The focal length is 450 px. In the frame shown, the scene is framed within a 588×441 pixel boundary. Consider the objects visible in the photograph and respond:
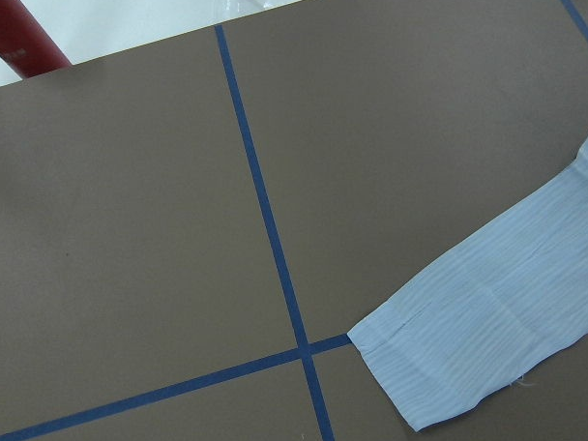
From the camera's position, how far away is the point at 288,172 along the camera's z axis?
473 millimetres

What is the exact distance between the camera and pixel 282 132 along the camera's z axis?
19.31 inches

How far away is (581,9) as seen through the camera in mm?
509

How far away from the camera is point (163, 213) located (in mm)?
471

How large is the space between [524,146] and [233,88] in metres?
0.320

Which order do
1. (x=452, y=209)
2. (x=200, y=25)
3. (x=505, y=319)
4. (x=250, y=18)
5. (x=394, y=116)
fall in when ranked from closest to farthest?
1. (x=505, y=319)
2. (x=452, y=209)
3. (x=394, y=116)
4. (x=250, y=18)
5. (x=200, y=25)

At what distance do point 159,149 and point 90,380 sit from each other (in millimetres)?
243

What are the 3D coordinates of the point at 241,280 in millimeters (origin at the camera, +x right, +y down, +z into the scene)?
(-51, 59, 438)

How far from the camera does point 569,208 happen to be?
0.432 m

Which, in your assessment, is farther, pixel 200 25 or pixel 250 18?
pixel 200 25

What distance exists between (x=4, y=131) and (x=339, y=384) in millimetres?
470

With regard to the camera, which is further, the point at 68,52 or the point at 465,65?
the point at 68,52

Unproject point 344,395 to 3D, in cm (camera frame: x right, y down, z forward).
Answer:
(4.5, 15.4, 39.5)

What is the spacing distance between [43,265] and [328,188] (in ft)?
0.992

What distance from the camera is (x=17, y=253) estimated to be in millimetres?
470

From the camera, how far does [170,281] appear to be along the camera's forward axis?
1.458ft

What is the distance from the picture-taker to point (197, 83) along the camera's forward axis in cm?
52.3

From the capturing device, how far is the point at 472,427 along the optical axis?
37.7 centimetres

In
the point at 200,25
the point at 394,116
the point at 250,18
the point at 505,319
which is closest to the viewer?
the point at 505,319

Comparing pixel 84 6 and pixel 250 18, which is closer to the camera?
pixel 250 18

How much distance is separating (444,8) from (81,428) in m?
0.585

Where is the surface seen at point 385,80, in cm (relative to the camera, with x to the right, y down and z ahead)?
(10.2, -15.6, 50.1)

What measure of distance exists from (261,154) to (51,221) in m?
0.233
